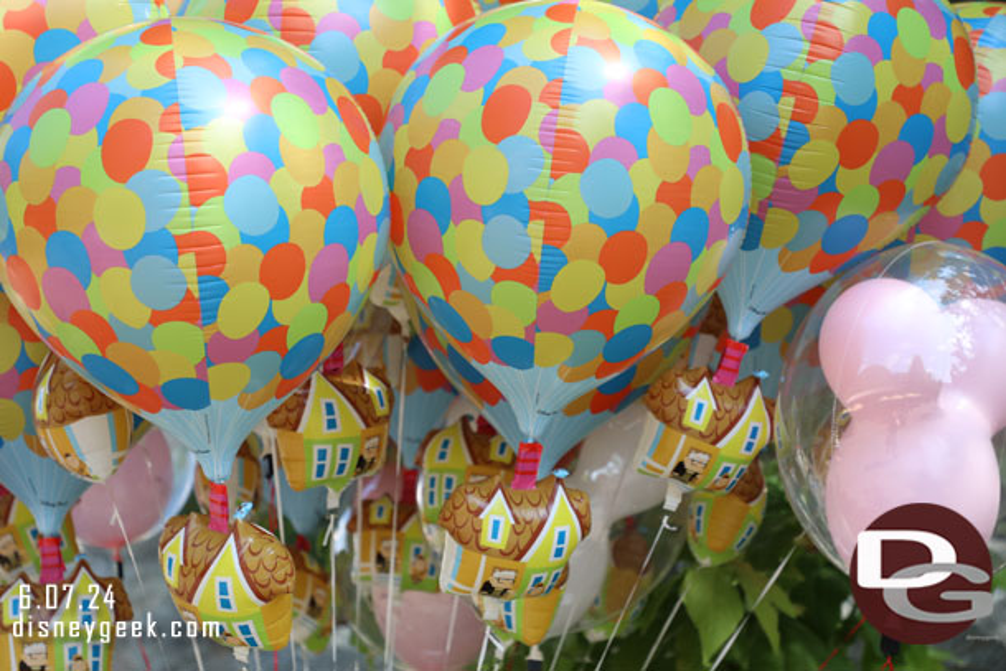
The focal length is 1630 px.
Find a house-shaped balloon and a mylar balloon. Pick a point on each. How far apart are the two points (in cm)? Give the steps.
House-shaped balloon: at (510, 538), depth ≈ 232.7 cm
Mylar balloon: at (78, 422), depth ≈ 241.1 cm
Offset across the image ≈ 66.0 cm
Depth offset = 241.1 − 232.7 = 8.4 cm
Total distance = √(offset across the image² + depth offset²) = √(66.0² + 8.4²) = 66.5 cm
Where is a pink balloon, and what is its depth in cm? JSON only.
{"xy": [911, 470], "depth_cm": 228.0}
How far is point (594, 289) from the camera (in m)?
2.177
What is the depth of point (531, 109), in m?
2.147
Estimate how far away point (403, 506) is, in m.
2.881
